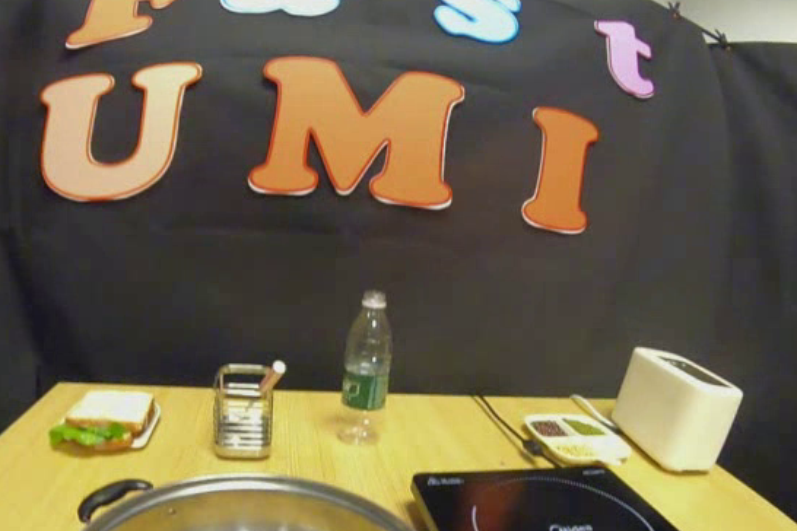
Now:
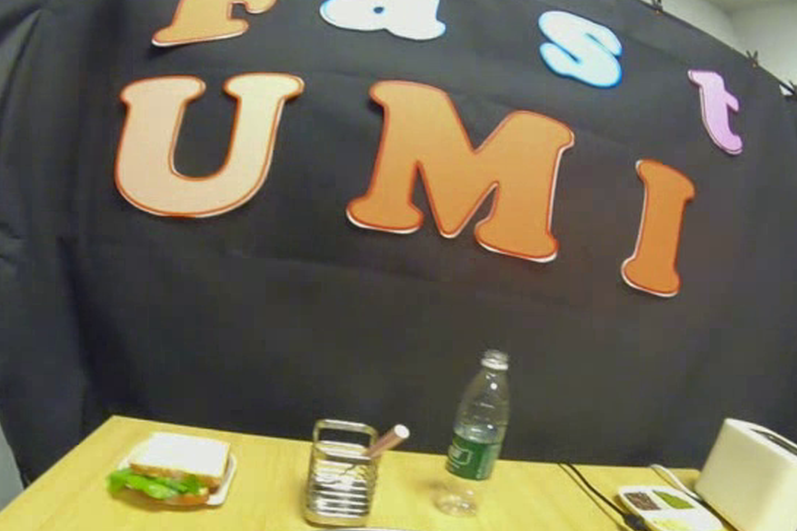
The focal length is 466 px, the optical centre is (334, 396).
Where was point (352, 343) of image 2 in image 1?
[264, 298]
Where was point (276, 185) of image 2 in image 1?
[183, 163]
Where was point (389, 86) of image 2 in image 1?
[281, 62]
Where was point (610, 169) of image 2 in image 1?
[506, 119]
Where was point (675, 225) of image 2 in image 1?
[577, 166]
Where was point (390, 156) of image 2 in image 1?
[284, 126]
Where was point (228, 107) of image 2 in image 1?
[136, 97]
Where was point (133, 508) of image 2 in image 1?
[70, 457]
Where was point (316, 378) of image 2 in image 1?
[234, 332]
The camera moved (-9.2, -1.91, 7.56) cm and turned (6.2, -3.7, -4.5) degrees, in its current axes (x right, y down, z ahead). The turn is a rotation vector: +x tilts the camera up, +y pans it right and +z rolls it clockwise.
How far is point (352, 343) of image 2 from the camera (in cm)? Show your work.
In image 1: (264, 298)
Lens distortion: too large to triangulate
Estimated depth ≈ 77.7 cm
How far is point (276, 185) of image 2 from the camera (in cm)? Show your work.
In image 1: (183, 163)
Lens distortion: too large to triangulate
Estimated depth ≈ 67.8 cm
